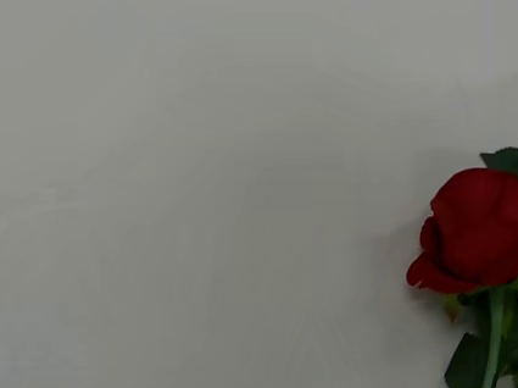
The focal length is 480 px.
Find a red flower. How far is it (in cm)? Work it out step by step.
Position in the image: (474, 228)
Opposite edges: (480, 287), (516, 176)
Span in the image = √((516 - 480)² + (287 - 176)²) = 117 px
True span ≈ 6.4 cm
Depth = focal length × true span / span in the image = 480 × 6.4 / 117 = 26.3 cm
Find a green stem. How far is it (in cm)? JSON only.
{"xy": [496, 299], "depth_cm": 27.0}
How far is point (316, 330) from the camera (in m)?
0.277
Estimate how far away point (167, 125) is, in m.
0.293
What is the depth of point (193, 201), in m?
0.283
